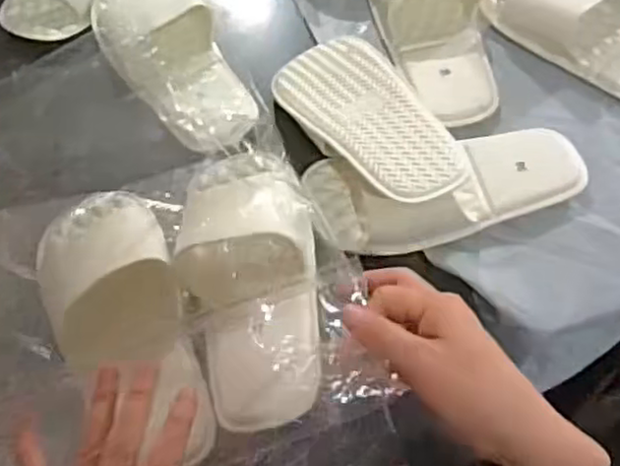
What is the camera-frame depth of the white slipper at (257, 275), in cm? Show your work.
Edge pixels: (238, 154), (255, 431)
Real size parallel to the image plane: about 20.2 cm
Size in pixels = sqrt((255 - 238)^2 + (431 - 154)^2) = 278 px
Focal length: about 660 px
Depth = focal length * real size / size in pixels = 660 * 20.2 / 278 = 48.0 cm
